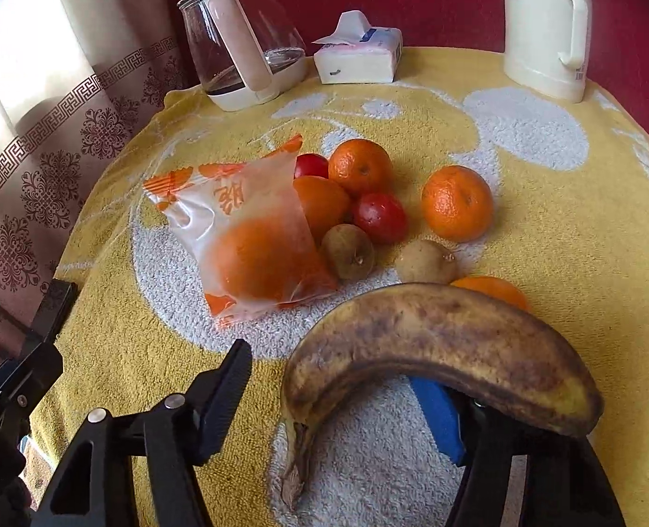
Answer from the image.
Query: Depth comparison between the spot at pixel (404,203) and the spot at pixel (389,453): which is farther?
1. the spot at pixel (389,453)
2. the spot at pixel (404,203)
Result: 2.
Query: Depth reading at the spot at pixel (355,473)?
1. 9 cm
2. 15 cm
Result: 1.
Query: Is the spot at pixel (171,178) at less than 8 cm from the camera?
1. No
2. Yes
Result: 1.
